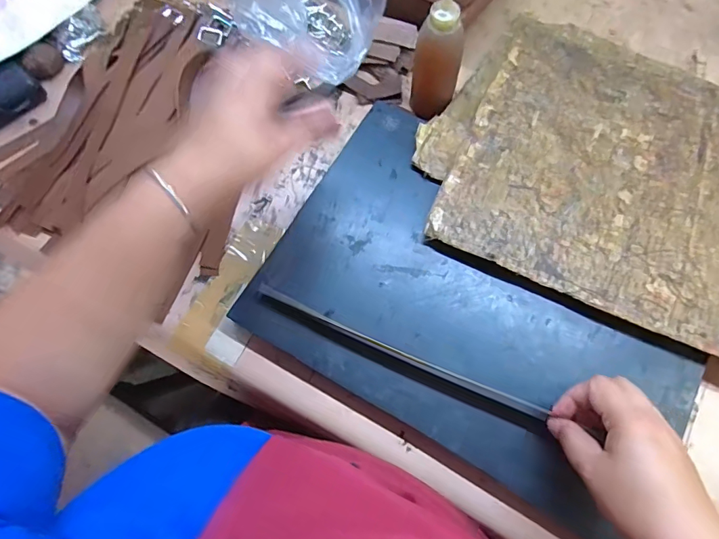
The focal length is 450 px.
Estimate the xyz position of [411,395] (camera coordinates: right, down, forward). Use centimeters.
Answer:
(4.6, 11.2, 40.2)

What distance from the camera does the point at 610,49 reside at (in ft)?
1.805

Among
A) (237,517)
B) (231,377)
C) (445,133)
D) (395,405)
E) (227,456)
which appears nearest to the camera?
(237,517)

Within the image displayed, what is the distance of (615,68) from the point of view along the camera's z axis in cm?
53.3

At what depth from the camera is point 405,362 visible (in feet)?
1.365

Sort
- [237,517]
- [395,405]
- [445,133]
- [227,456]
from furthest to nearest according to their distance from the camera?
[445,133] > [395,405] > [227,456] > [237,517]

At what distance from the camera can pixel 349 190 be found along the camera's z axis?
1.570 feet

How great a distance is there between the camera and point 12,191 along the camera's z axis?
506 mm

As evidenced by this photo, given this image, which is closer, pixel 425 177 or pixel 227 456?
pixel 227 456

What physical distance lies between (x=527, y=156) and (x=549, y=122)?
0.185 feet

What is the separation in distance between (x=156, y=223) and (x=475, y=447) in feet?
1.036

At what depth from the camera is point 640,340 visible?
416 mm

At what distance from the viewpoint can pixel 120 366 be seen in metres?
0.355

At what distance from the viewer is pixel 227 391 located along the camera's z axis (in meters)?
0.476

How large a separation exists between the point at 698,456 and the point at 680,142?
31.9 cm

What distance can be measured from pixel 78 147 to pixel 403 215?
35.6 cm

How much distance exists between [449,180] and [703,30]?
0.408 meters

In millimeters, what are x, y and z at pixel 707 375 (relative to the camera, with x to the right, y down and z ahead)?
(332, 101, 433)

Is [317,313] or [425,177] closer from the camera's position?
[317,313]

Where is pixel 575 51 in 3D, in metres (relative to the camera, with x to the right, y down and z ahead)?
(0.261, -0.264, 0.548)

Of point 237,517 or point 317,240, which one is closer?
point 237,517

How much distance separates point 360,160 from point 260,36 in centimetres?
15.9

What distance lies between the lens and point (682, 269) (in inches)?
16.77
